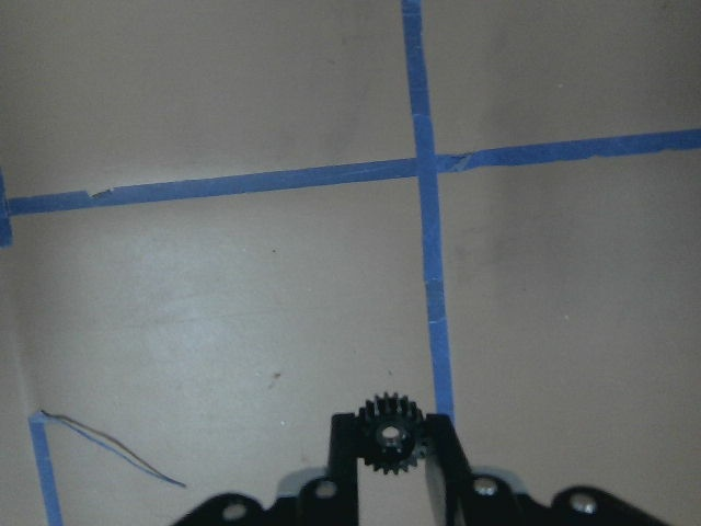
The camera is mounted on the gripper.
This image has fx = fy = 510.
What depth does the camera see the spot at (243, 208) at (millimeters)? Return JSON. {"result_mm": 283}
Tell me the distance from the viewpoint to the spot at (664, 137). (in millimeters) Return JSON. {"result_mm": 261}
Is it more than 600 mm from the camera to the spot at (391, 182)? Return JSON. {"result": false}
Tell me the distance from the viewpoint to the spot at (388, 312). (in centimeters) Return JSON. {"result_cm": 28.5}
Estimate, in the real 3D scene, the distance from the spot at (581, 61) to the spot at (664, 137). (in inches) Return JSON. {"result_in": 2.3}
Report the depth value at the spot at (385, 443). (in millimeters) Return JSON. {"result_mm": 149}
